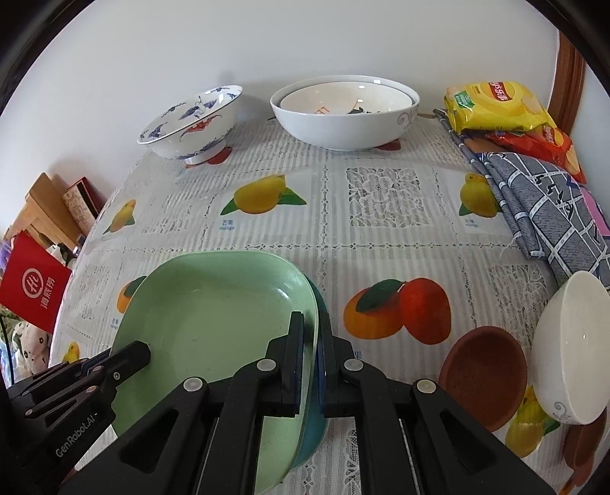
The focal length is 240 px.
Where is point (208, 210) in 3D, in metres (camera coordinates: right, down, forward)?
(-0.114, -0.055, 0.244)

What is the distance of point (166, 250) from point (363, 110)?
34.1cm

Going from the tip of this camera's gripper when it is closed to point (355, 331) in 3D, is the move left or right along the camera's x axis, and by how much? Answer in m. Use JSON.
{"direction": "right", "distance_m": 0.031}

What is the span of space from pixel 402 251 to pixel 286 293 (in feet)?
0.349

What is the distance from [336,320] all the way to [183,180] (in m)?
0.289

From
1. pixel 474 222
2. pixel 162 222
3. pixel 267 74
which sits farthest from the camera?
pixel 267 74

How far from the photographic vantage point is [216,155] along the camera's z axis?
1.052 ft

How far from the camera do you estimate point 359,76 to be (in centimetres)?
29.1

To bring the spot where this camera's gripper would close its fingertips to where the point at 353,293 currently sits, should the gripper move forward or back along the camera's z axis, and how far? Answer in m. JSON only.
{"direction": "forward", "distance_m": 0.045}

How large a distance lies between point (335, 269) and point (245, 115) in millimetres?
369

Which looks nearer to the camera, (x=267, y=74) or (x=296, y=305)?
(x=296, y=305)

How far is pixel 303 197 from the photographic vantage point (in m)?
0.231

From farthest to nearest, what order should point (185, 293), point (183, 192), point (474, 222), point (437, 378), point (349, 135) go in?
point (183, 192)
point (349, 135)
point (474, 222)
point (185, 293)
point (437, 378)

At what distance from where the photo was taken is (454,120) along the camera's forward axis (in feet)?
0.811

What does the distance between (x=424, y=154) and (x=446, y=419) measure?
302 millimetres

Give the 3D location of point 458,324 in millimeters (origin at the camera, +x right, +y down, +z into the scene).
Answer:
(113, 49, 148)

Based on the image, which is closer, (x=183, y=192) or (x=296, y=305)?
(x=296, y=305)

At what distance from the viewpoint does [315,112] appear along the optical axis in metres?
0.313

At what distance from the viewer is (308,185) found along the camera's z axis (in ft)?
0.781

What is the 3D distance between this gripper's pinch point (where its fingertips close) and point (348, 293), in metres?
0.054

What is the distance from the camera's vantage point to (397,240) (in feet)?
0.637

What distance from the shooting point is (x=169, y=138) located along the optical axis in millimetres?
231

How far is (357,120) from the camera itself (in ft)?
0.654

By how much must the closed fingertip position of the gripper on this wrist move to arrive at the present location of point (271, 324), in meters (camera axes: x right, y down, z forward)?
(-0.025, 0.004, 0.011)

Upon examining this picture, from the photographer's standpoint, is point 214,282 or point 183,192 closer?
point 214,282

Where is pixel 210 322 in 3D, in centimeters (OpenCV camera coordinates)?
(-6.8, 4.3, 14.6)
